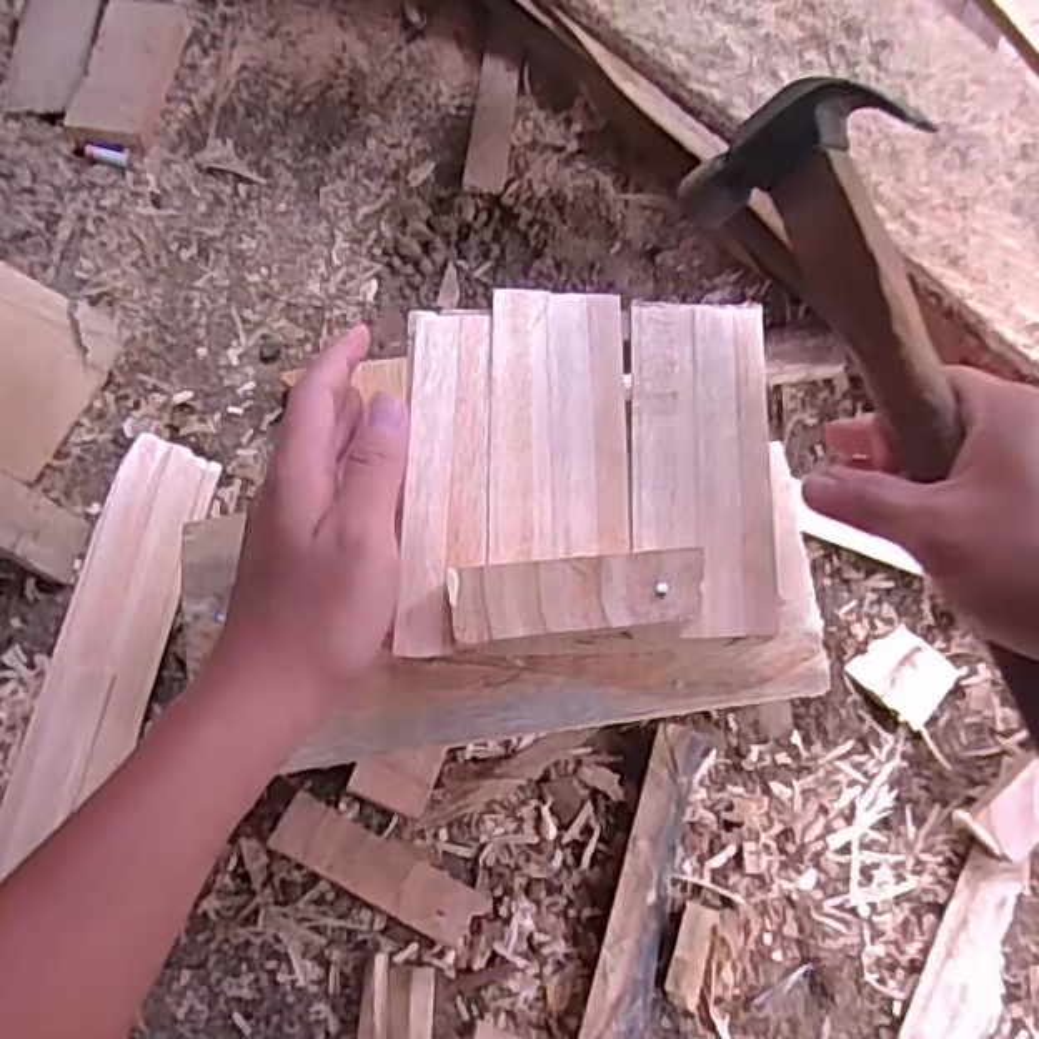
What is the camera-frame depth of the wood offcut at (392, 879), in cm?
48.2
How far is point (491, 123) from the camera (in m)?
0.610
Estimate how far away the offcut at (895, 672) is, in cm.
51.9
